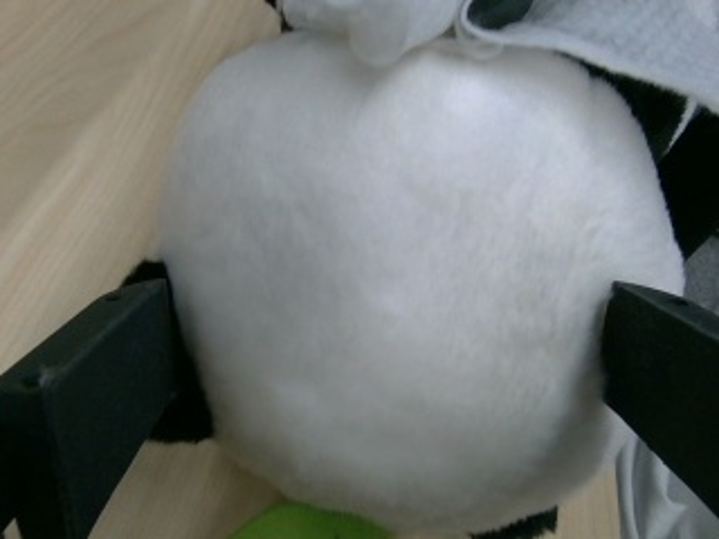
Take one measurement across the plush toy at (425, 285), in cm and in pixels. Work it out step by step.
Physical span ≈ 7.7 cm
Endpoints: (167, 268), (604, 297)
Apparent span = √((604 − 167)² + (297 − 268)²) = 438 px
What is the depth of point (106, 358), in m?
0.067
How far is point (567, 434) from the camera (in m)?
0.082
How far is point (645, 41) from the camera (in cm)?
9.6
